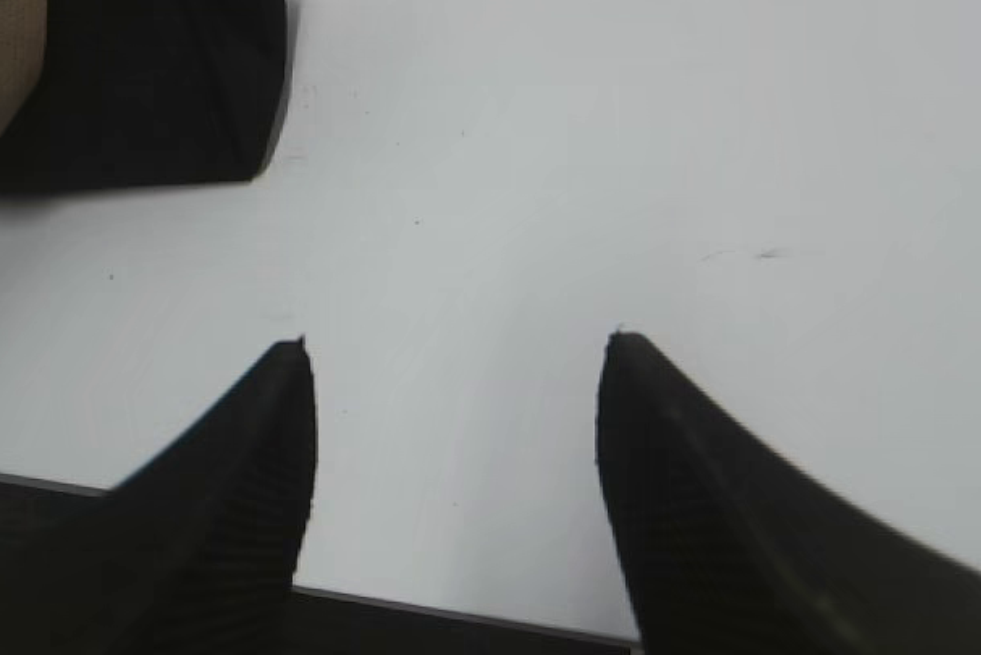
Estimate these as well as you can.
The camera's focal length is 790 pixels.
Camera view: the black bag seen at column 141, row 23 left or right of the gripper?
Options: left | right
left
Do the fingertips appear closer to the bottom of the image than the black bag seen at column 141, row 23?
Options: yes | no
yes
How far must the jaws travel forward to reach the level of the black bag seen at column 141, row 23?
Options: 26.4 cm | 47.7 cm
26.4 cm
